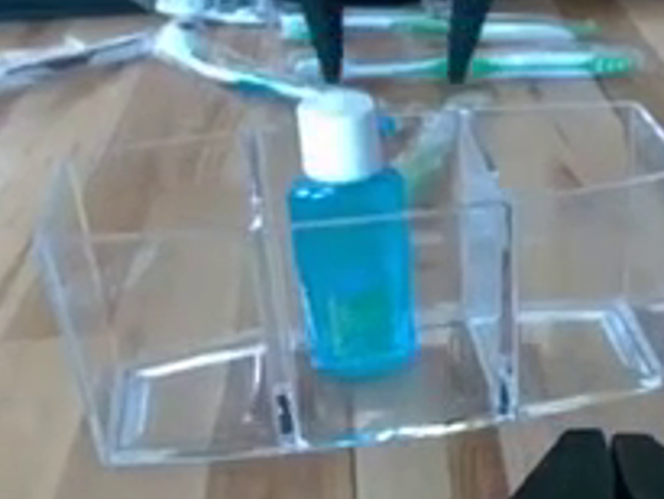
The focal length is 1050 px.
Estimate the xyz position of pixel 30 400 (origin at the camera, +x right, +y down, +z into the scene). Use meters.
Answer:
(-0.107, 0.055, 0.398)

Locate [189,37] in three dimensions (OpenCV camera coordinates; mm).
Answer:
(-90, -139, 725)

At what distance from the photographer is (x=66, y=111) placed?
0.651 m

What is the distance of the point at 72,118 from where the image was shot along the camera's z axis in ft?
2.098

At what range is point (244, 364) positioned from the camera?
1.318 feet

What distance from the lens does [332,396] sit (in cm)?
37.2

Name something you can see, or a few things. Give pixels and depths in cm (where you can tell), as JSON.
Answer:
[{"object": "small blue bottle", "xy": [351, 238], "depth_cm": 33.9}, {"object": "clear three-compartment holder", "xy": [370, 302]}]

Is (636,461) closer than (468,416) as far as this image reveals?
Yes

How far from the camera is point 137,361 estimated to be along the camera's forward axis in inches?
16.18

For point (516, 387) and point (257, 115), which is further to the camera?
point (257, 115)

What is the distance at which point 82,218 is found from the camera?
20.64 inches

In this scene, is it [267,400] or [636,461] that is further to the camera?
[267,400]

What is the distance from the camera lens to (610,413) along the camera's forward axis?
362 mm

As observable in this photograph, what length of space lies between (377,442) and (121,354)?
0.113m

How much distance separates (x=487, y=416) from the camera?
14.33 inches

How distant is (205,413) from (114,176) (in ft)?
0.710

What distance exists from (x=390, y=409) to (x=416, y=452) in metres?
0.022

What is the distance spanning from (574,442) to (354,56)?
0.620 metres
